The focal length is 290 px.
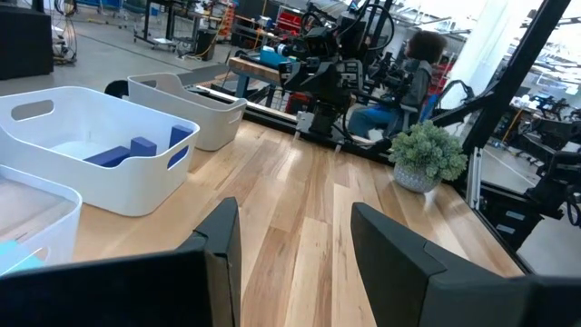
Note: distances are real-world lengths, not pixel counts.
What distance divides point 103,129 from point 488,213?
0.87 metres

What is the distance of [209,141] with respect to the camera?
0.53 metres

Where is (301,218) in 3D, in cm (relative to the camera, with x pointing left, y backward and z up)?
(-1.4, -42.8, -7.6)

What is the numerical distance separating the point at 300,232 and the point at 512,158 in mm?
4754

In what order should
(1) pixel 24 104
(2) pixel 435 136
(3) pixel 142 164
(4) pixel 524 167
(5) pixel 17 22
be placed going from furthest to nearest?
1. (4) pixel 524 167
2. (5) pixel 17 22
3. (2) pixel 435 136
4. (1) pixel 24 104
5. (3) pixel 142 164

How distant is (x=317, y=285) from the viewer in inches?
12.57

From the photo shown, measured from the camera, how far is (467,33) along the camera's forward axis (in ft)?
11.22

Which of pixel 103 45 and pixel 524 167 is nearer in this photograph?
pixel 524 167

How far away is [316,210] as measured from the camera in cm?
46.0

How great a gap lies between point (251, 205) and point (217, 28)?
15.744ft

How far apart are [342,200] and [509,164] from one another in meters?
4.18

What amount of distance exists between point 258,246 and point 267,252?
0.50 inches

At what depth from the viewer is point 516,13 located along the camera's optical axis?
2890mm

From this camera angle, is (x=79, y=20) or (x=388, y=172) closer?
(x=388, y=172)

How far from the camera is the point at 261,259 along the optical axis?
331 mm

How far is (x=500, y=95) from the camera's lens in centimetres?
66.4

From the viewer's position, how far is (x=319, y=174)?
1.908ft

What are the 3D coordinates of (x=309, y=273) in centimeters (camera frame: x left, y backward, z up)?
(-1.9, -33.1, -12.2)

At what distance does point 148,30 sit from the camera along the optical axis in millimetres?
5090

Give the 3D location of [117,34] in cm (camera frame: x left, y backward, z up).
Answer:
(301.4, -501.2, 227.4)

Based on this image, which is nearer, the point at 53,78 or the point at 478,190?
the point at 478,190

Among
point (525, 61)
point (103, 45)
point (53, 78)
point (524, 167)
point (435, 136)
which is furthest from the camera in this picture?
point (103, 45)

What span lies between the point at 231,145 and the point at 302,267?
0.33m
